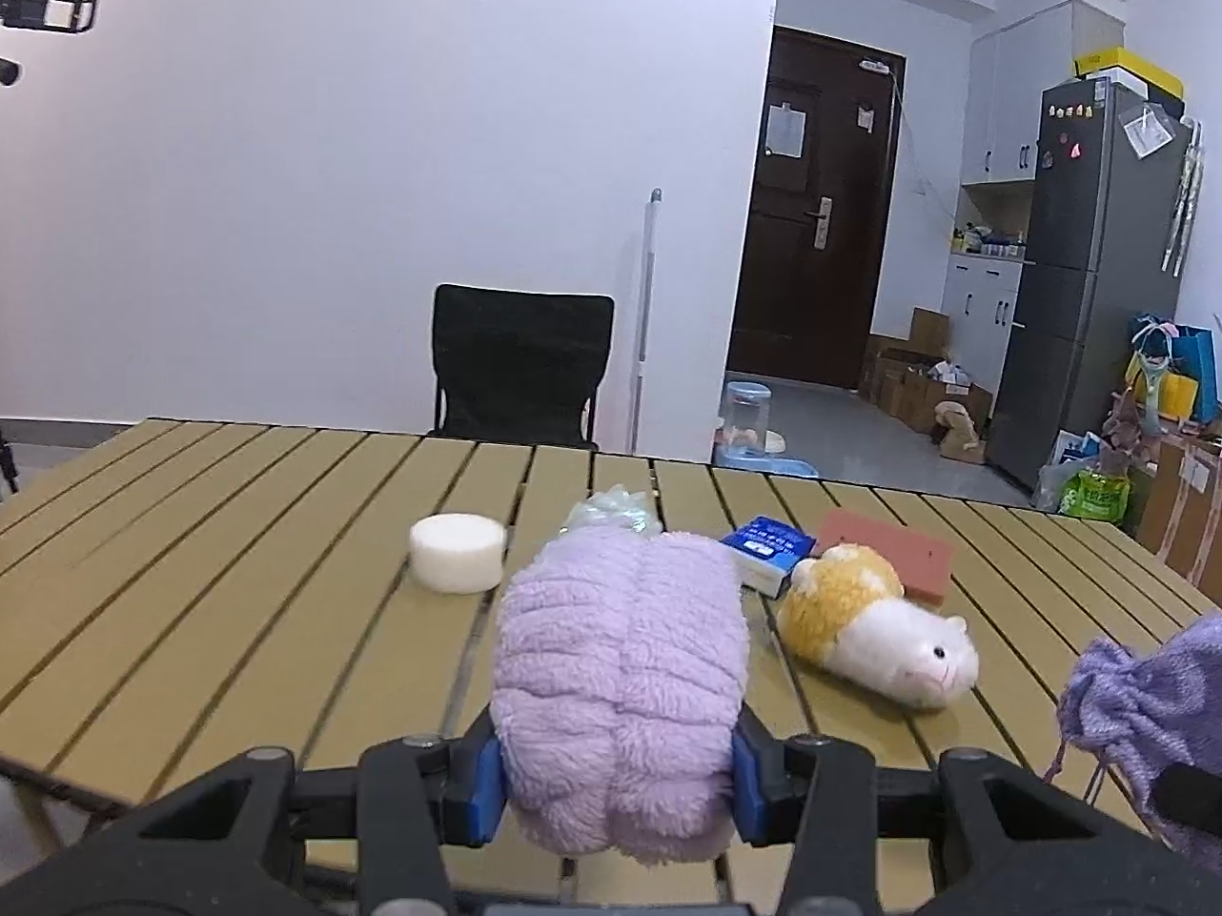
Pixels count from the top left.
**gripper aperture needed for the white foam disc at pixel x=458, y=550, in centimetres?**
I'd estimate 6.0 centimetres.

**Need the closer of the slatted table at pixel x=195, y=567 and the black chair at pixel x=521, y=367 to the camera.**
The slatted table is in front.

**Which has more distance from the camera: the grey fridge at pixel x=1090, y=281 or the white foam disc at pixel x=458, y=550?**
It would be the grey fridge.

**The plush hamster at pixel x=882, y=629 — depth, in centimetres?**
Maybe 35.6 centimetres.

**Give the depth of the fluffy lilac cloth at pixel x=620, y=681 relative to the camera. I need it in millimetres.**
It's about 125 millimetres away.

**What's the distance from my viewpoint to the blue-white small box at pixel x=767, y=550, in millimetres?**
Roughly 477 millimetres from the viewpoint.

